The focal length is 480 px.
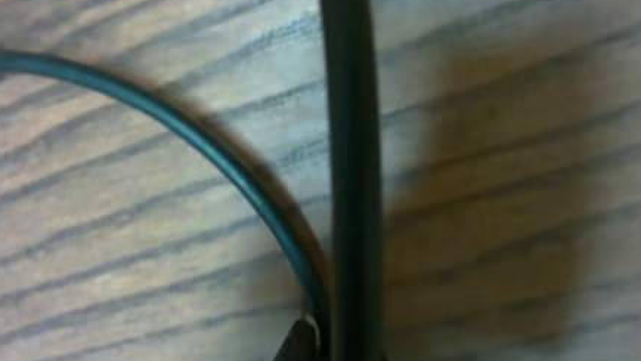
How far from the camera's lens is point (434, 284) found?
92 mm

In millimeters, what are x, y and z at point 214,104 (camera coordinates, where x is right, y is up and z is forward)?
(-20, 15, 94)

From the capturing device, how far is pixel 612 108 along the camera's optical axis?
0.259ft

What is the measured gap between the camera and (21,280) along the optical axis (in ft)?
0.368

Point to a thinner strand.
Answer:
(177,122)

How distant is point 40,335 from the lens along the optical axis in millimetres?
114

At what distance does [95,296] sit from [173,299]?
0.062ft

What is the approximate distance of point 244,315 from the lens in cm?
10.2

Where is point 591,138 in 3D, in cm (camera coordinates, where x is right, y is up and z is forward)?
(4.7, 0.7, 8.1)

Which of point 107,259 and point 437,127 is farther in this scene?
point 107,259

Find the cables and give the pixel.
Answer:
(350,129)

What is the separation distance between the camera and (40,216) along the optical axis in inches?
4.22

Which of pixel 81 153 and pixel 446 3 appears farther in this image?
pixel 81 153

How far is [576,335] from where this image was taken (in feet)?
0.290

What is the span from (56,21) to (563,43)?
0.096 meters

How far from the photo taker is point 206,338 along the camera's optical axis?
10.5 cm

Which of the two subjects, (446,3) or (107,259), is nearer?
(446,3)
